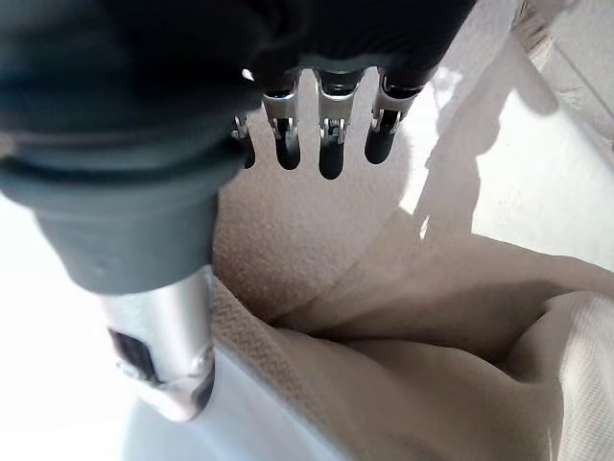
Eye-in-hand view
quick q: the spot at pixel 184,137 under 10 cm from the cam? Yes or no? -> yes
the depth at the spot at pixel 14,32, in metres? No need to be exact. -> 0.06 m
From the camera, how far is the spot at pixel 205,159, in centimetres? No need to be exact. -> 8 cm
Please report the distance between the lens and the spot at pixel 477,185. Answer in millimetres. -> 348 mm
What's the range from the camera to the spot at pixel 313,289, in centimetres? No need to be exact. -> 32 cm
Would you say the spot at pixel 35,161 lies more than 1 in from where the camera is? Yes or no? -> yes
